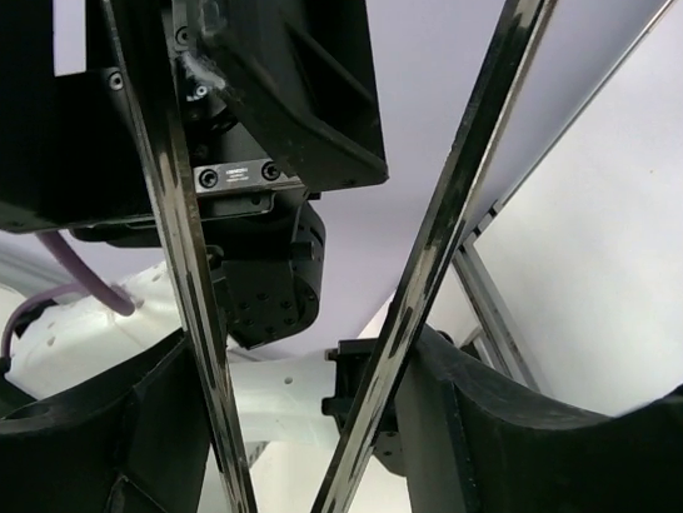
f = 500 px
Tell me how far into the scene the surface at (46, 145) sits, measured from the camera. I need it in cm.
14.3cm
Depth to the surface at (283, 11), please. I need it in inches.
4.1in
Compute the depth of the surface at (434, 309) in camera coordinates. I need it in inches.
22.5in
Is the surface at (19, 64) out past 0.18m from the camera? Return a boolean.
false
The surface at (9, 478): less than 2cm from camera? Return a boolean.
false
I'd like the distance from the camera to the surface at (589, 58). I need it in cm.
53.2cm
